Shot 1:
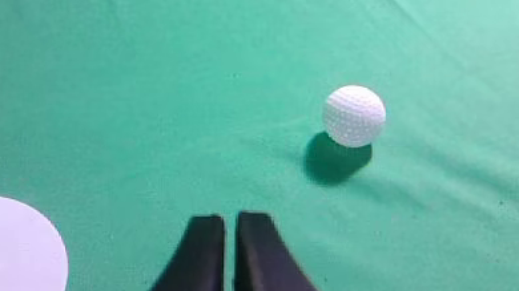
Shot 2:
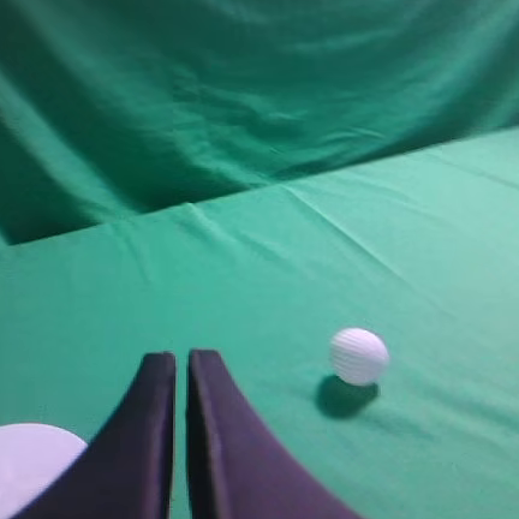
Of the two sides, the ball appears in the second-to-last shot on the right.
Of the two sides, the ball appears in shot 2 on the right.
